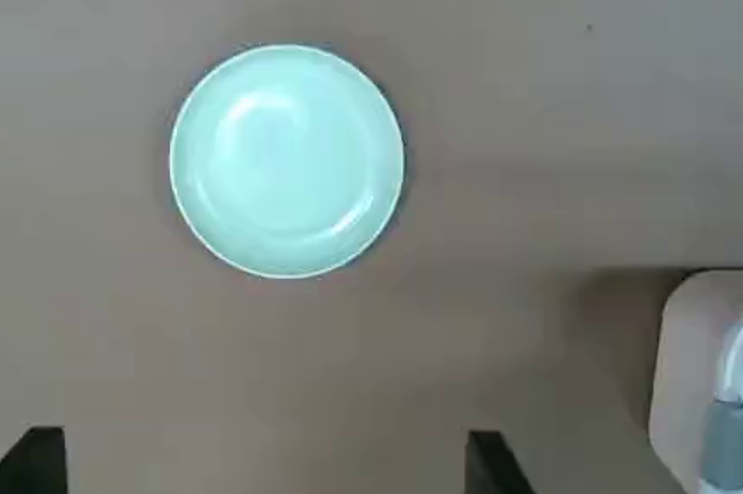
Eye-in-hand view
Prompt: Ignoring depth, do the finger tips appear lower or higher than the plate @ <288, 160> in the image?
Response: The finger tips are lower in the image.

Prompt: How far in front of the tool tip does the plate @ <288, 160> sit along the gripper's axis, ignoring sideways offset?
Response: About 447 mm along the axis.

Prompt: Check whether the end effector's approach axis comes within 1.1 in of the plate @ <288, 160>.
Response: no

